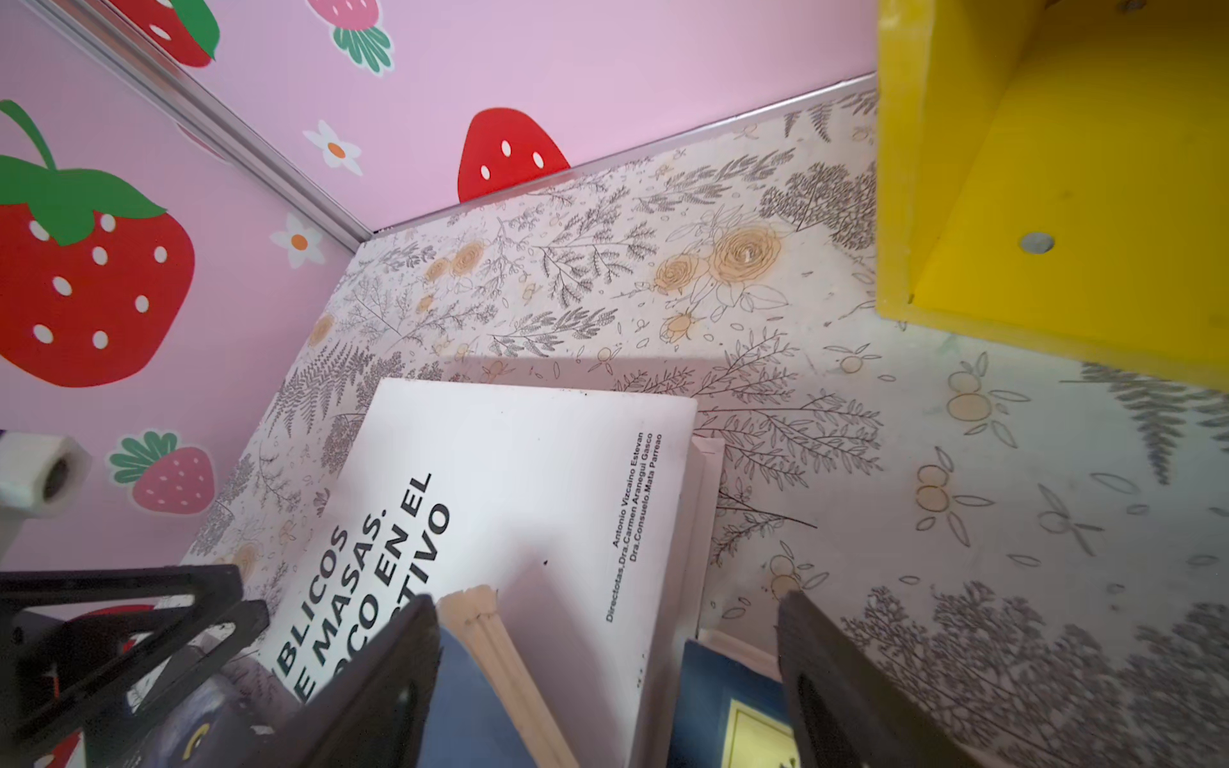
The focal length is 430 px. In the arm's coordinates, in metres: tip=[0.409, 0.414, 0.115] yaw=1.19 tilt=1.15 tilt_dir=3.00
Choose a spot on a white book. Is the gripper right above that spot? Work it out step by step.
White book: pixel (518, 489)
Where the gripper would land: (699, 647)
Gap right in the picture ≈ -0.068 m
Gap up in the picture ≈ 0.058 m
Picture right, in the arm's axes = (cos(yaw), sin(yaw)) = (cos(1.19), sin(1.19)) = (0.372, 0.928)
Picture up, in the arm's axes = (-sin(yaw), cos(yaw)) = (-0.928, 0.372)
Move = gap right · picture right + gap up · picture up = -0.068 · (0.372, 0.928) + 0.058 · (-0.928, 0.372) = (-0.079, -0.042) m
Target = tip + move = (0.409, 0.414) + (-0.079, -0.042) = (0.330, 0.372) m
Distance to move = √((-0.079)² + (-0.042)²) = 0.089 m
Lined up (within 0.02 m)? 0.089 ≥ 0.02, so no
